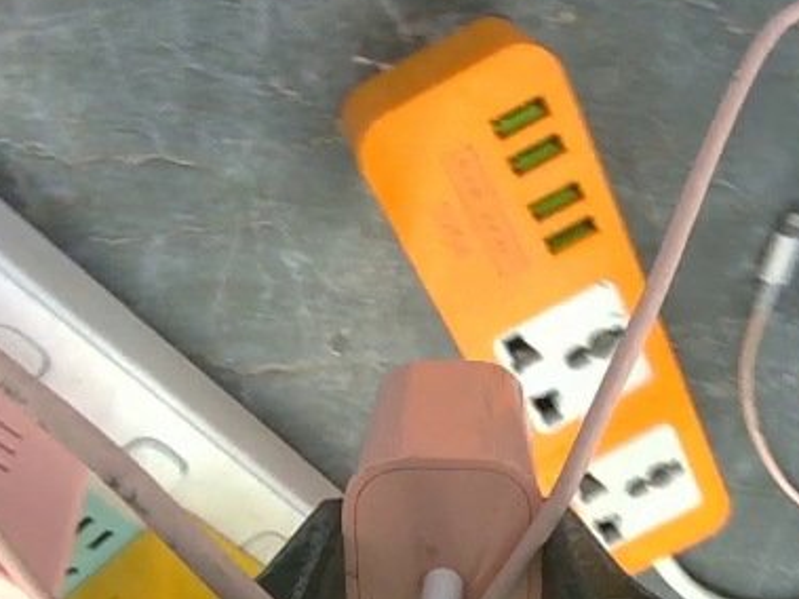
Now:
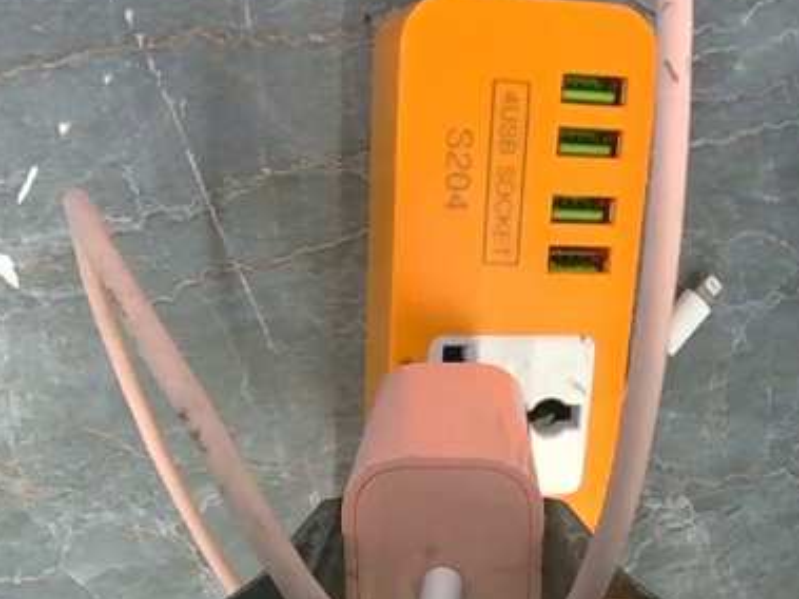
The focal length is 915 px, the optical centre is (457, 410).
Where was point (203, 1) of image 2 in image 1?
out of view
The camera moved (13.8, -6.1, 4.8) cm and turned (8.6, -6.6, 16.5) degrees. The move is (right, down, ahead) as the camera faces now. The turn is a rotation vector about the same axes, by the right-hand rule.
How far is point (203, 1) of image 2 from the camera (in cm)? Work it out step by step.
Same point in image 1: out of view, so can't triangulate
Estimated depth ≈ 17.5 cm
